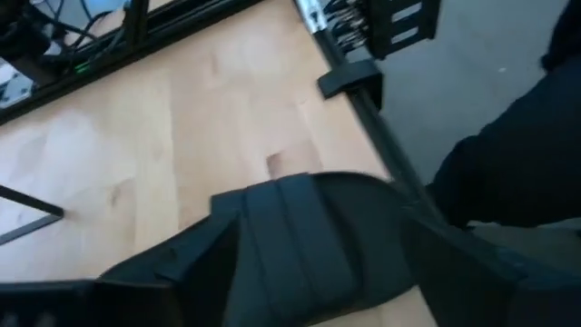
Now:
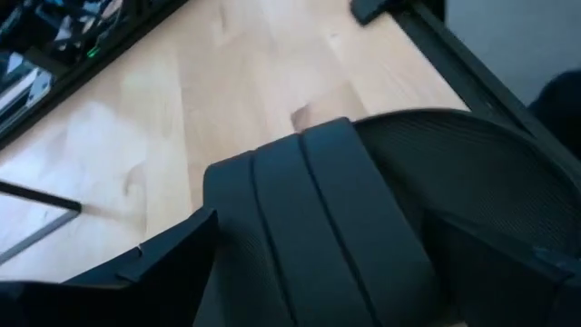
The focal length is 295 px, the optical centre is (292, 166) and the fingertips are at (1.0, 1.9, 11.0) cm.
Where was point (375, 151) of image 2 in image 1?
[324, 197]
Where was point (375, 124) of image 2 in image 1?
[326, 179]
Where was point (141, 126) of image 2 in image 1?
[128, 145]
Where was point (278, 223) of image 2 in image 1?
[261, 242]
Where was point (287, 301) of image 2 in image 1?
[266, 291]
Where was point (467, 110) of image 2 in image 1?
[387, 180]
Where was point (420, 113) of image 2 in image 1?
[357, 175]
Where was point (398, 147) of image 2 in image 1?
[340, 197]
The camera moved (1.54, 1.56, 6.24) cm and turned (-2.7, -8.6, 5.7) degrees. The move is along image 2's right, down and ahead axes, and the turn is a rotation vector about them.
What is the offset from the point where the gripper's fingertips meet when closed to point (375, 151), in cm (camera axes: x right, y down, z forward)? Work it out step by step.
Same point in image 1: (324, 197)
Lens distortion: small
Corrected for the turn = (324, 197) rotated by (2.7, 8.6, -5.7) degrees = (372, 178)
Parallax in y = 178 - 151 = 27 px
Pixels from centre = 178 - 166 = 12 px
Depth = (focal length * move down - pixels from centre * move ahead) / parallax = (295 * 1.56 - 12 * 6.24) / 27 = (460.2 - 74.88) / 27 = 385.32 / 27 = 14.3 cm
Right of the camera = (x - centre x) * depth / focal length = (375 - 292) * 14.3 / 295 = 4.0 cm
Down from the camera = (y - centre y) * depth / focal length = (151 - 166) * 14.3 / 295 = -0.7 cm
Offset = (right, down, depth) - fingertips = (4.0, -0.7, 14.3) - (1.0, 1.9, 11.0) = (3.0, -2.6, 3.3) cm
Between the fingers? no
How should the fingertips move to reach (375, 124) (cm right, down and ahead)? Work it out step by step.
Same point in image 1: (326, 179)
Lens distortion: small
Corrected for the turn = (326, 179) rotated by (2.7, 8.6, -5.7) degrees = (372, 159)
Parallax in y = 159 - 124 = 35 px
Pixels from centre = 159 - 166 = -7 px
Depth = (focal length * move down - pixels from centre * move ahead) / parallax = (295 * 1.56 - (-7) * 6.24) / 35 = (460.2 - (-43.68)) / 35 = 503.88 / 35 = 14.4 cm
Right of the camera = (x - centre x) * depth / focal length = (375 - 292) * 14.4 / 295 = 4.1 cm
Down from the camera = (y - centre y) * depth / focal length = (124 - 166) * 14.4 / 295 = -2.1 cm
Offset = (right, down, depth) - fingertips = (4.1, -2.1, 14.4) - (1.0, 1.9, 11.0) = (3.1, -4.0, 3.4) cm
Between the fingers? no
